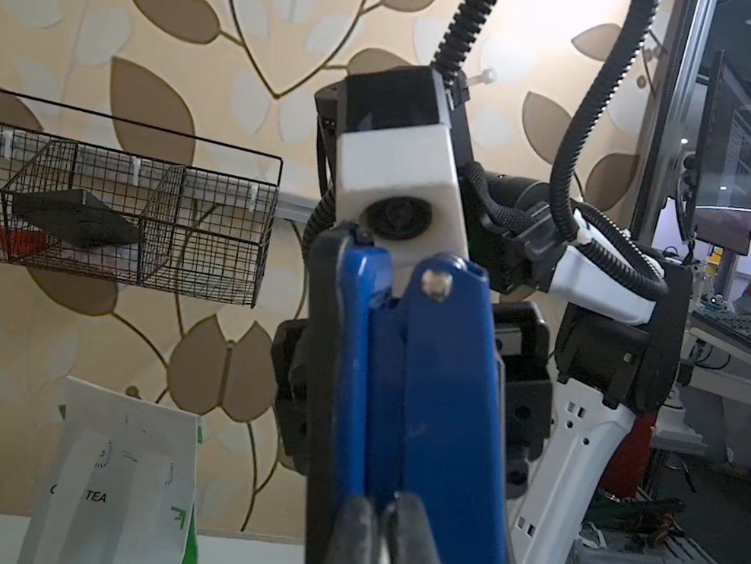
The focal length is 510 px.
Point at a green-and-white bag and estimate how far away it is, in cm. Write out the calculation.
Location: (106, 536)
Opposite edges: (25, 533), (195, 551)
Size in pixels = sqrt((195 - 25)**2 + (551 - 533)**2) = 171 px
True size ~ 12.7 cm
Depth = focal length * true size / size in pixels = 510 * 12.7 / 171 = 37.9 cm
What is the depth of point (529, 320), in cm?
22.1
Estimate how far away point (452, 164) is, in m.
0.155
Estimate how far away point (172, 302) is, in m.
0.685
